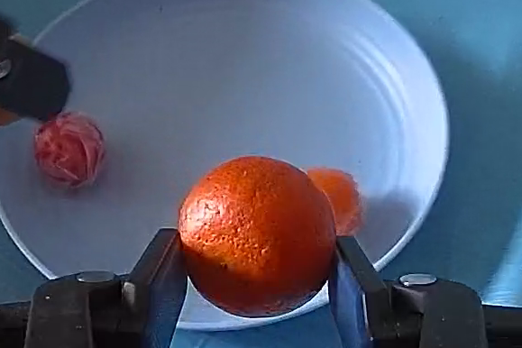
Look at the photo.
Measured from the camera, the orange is 0.126 m away.
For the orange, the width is 0.031 m.
